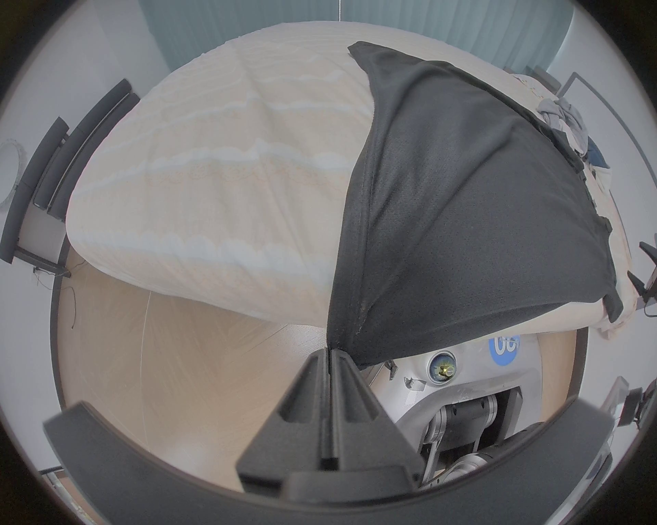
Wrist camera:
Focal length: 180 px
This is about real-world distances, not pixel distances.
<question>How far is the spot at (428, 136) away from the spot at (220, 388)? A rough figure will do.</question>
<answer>Approximately 72 cm.</answer>
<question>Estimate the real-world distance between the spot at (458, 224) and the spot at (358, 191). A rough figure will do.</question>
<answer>Approximately 7 cm.</answer>
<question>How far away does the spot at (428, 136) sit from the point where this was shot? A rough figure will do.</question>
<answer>Approximately 11 cm.</answer>
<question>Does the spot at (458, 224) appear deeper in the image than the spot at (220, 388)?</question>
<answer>No.</answer>
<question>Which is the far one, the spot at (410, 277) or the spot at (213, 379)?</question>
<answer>The spot at (213, 379).</answer>
